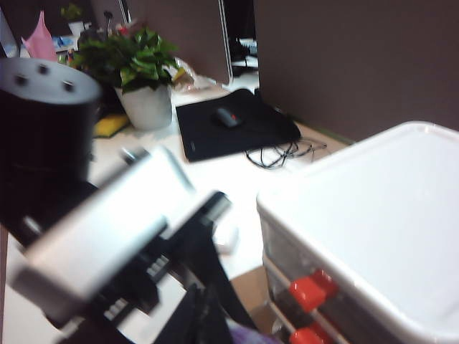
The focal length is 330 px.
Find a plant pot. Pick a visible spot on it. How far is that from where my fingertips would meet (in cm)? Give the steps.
Where the fingertips would meet: at (203, 297), depth ≈ 9.6 cm
Plant pot: at (147, 107), depth ≈ 90.6 cm
Ahead = object depth - fingertip depth = 90.6 - 9.6 = 81.0 cm
Right of the fingertips ≈ -23.0 cm
Down from the fingertips ≈ -21.4 cm
Distance = √(ahead² + right² + down²) = √(81.0² + (-23.0)² + (-21.4)²) = 86.9 cm
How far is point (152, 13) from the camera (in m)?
1.585
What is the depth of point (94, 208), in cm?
12.9
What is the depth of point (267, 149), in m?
0.777
